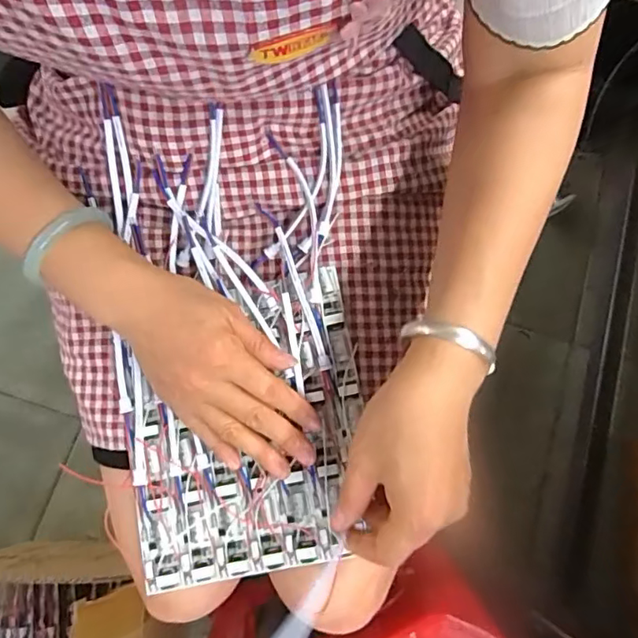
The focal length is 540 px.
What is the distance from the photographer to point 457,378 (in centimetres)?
31.6

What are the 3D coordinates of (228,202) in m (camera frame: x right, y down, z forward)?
(-0.069, -0.088, 0.412)

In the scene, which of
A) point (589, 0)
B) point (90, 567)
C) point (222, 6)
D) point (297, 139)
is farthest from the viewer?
point (90, 567)

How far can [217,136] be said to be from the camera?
377 mm

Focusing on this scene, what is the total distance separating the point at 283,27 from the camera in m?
0.249

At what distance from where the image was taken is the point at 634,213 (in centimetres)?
101.9

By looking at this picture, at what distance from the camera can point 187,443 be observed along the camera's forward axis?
1.327ft

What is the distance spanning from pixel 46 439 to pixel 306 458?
777 mm

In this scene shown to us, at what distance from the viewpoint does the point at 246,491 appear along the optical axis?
1.314ft

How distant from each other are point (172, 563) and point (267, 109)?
33.0 centimetres

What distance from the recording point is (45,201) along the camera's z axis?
1.217 ft

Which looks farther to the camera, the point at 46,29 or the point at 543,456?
the point at 543,456

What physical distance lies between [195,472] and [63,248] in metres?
0.184

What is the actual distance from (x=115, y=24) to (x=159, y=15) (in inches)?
0.95

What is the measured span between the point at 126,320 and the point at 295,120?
7.28 inches

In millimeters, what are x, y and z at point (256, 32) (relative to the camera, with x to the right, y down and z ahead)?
(-29, -131, 248)

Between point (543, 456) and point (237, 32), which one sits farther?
point (543, 456)

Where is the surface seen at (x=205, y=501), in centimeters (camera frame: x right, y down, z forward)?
(-8.4, 13.5, 40.0)

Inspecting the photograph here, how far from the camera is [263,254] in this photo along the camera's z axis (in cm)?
43.7

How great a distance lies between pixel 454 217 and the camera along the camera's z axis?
13.66 inches

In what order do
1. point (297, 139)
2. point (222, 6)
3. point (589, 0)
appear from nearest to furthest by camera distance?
1. point (222, 6)
2. point (589, 0)
3. point (297, 139)

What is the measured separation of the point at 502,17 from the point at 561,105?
6.8 centimetres

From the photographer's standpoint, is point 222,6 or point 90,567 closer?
point 222,6
